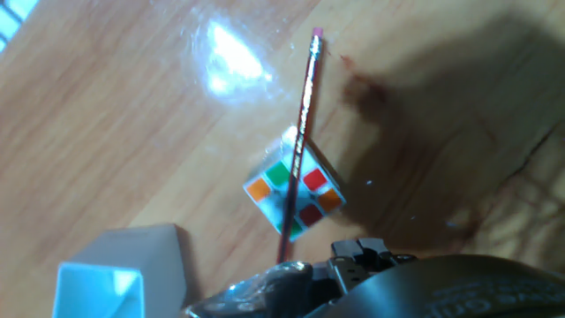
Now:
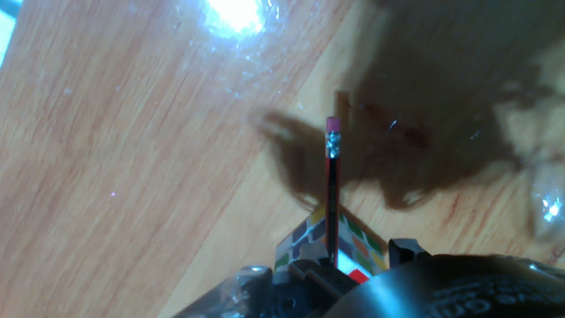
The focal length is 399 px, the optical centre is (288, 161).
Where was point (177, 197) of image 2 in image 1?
[176, 107]
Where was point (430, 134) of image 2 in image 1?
[389, 89]
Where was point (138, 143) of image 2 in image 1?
[156, 52]
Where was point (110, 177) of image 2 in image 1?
[125, 78]
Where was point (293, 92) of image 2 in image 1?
[289, 33]
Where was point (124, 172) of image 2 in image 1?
[138, 76]
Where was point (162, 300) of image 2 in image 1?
[139, 206]
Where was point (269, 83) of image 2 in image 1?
[271, 22]
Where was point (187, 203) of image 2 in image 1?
[183, 114]
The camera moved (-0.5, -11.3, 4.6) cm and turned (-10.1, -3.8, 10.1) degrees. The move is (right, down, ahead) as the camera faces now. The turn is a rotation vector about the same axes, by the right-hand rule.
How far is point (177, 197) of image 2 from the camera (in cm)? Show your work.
In image 1: (176, 107)
Lens distortion: small
With the camera's turn undone = (176, 107) rotated by (10.1, 3.8, -10.1) degrees = (186, 54)
Parallax in y = 54 - 197 = -143 px
Pixels from centre = 54 - 161 = -107 px
Depth = (focal length * move down - pixels from centre * move ahead) / parallax = (399 * (-11.3) - (-107) * 4.6) / (-143) = (-4508.7 - (-492.2)) / (-143) = -4016.5 / (-143) = 28.1 cm
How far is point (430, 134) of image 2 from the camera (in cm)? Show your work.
In image 1: (389, 89)
Lens distortion: small
With the camera's turn undone = (389, 89) rotated by (10.1, 3.8, -10.1) degrees = (402, -9)
Parallax in y = -9 - 134 = -143 px
Pixels from centre = -9 - 161 = -170 px
Depth = (focal length * move down - pixels from centre * move ahead) / parallax = (399 * (-11.3) - (-170) * 4.6) / (-143) = (-4508.7 - (-782)) / (-143) = -3726.7 / (-143) = 26.1 cm
